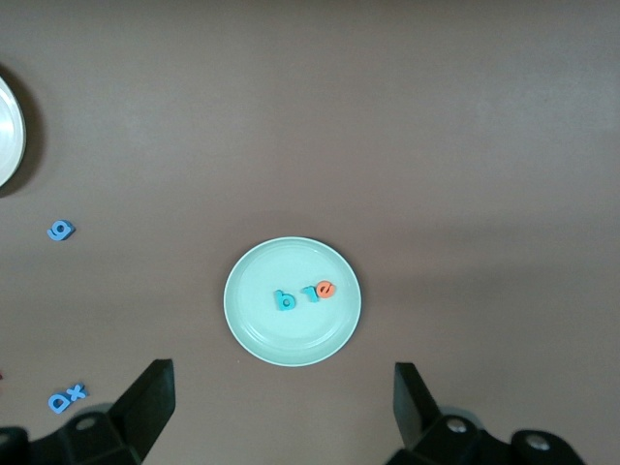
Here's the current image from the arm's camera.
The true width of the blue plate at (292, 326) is 19.8 cm.
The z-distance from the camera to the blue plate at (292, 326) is 57.0 cm.
